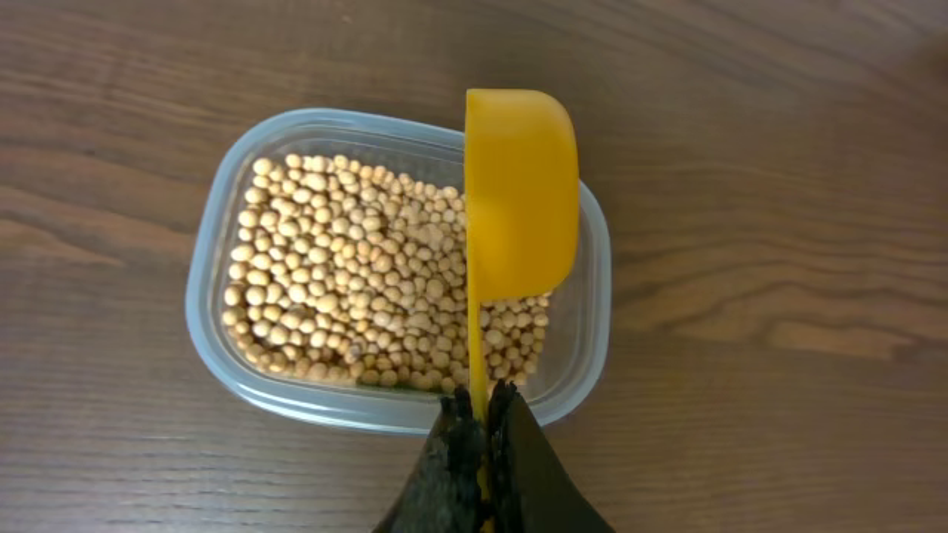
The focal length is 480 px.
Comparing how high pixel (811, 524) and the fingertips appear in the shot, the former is lower.
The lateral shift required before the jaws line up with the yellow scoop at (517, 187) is 1.1cm right.
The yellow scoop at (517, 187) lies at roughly 11.4cm from the camera.
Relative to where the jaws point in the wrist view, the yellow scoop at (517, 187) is 4.0cm up.
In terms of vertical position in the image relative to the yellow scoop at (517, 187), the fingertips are further down.
